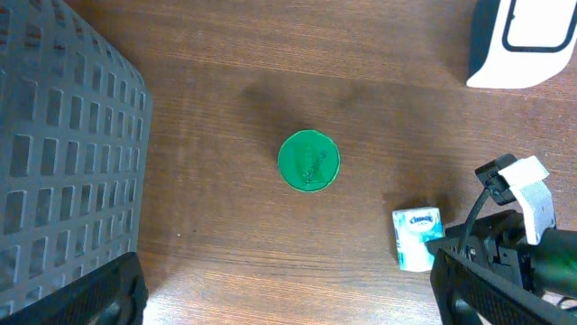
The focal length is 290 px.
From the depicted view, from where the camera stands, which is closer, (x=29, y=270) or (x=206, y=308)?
(x=29, y=270)

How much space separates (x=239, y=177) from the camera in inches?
15.60

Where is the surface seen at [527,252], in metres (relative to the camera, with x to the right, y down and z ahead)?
(0.212, 0.079, 0.257)

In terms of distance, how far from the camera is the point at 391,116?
1.284ft

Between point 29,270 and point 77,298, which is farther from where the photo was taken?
point 29,270

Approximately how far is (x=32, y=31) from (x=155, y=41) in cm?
23.0

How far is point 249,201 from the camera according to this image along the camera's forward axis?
0.395m

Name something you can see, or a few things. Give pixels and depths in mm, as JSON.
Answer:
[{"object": "jar", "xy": [308, 162], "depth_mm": 310}, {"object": "pack", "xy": [416, 236], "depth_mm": 356}, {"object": "scanner", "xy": [523, 41], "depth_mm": 321}]

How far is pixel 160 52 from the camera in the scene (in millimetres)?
404

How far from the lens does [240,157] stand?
397mm

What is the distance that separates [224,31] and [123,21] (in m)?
0.145

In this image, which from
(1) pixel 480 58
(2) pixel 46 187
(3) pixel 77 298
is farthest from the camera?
(1) pixel 480 58

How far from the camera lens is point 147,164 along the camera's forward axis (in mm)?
401

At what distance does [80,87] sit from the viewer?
24.3cm

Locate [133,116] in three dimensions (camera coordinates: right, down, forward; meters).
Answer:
(-0.187, -0.057, 0.350)

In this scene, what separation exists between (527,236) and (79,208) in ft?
1.318

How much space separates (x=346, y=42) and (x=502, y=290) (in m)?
0.380

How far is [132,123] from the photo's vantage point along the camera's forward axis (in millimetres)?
347
